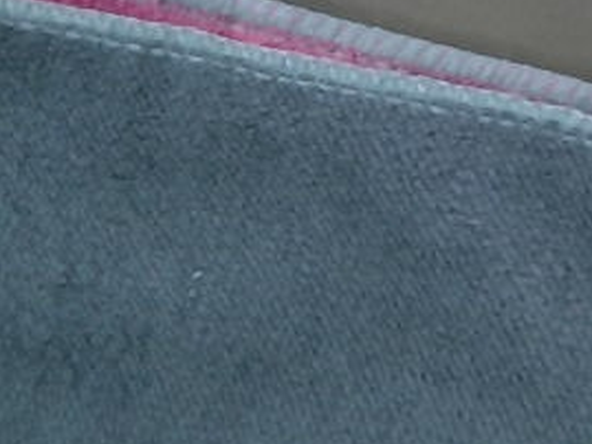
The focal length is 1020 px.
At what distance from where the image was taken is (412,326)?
0.190m

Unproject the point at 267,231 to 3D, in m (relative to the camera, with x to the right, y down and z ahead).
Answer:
(-0.005, 0.002, 0.197)

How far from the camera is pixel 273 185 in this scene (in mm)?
195

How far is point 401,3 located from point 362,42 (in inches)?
0.41

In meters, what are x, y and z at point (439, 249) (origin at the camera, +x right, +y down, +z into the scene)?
(0.026, 0.005, 0.186)

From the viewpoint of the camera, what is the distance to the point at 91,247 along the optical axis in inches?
8.18

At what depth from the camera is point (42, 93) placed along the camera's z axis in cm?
20.5

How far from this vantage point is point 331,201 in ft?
0.630

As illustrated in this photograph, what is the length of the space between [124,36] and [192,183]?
31mm

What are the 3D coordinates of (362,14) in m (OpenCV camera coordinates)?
(0.012, -0.038, 0.185)

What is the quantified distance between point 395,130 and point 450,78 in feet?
0.046

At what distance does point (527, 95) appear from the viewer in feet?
0.585

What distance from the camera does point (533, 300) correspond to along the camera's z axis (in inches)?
7.16

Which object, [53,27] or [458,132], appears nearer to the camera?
[458,132]

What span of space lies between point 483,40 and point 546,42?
0.038ft

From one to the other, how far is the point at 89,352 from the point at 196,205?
0.124 feet

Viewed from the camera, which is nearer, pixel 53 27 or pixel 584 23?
pixel 584 23

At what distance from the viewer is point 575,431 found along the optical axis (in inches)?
7.15

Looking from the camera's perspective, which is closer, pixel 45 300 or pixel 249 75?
pixel 249 75

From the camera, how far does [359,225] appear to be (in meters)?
0.191
